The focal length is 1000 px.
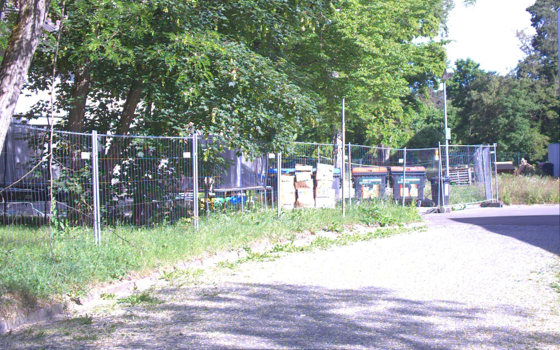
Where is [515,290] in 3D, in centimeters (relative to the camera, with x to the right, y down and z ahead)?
(286, 143, 1203)

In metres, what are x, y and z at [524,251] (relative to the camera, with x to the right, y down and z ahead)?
(4.18, 1.35, 16.97)

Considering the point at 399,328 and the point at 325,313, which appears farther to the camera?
the point at 325,313

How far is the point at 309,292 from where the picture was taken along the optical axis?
39.4ft

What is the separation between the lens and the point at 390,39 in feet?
116

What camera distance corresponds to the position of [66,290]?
939cm

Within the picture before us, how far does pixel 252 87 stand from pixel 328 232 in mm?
4306

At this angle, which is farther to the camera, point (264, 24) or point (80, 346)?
point (264, 24)

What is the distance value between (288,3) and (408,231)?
6.08 metres

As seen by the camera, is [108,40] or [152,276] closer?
[152,276]

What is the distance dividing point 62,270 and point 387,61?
22.1 metres

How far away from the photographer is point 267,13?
19096 millimetres

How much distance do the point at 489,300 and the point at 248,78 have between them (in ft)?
25.8

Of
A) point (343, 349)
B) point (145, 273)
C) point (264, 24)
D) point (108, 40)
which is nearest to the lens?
point (343, 349)

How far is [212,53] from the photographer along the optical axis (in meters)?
18.1

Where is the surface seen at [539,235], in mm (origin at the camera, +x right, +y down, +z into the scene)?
(5390, 1308, 20615)

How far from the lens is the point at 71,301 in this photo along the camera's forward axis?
11051mm

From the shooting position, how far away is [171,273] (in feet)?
46.0

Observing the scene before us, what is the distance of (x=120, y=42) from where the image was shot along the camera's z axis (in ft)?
59.4

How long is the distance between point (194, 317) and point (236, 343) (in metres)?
1.65

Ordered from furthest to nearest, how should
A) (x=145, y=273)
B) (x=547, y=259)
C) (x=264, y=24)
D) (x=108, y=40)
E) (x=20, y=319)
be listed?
1. (x=264, y=24)
2. (x=108, y=40)
3. (x=547, y=259)
4. (x=145, y=273)
5. (x=20, y=319)

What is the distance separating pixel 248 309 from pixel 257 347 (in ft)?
7.34

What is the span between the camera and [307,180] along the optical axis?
116 ft
